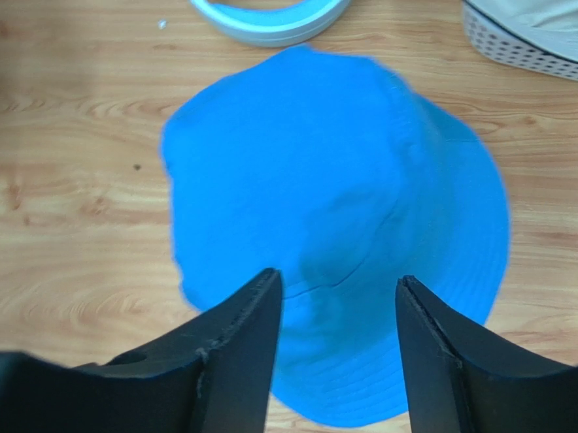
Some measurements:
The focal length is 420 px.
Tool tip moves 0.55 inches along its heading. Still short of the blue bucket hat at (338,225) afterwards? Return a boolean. True
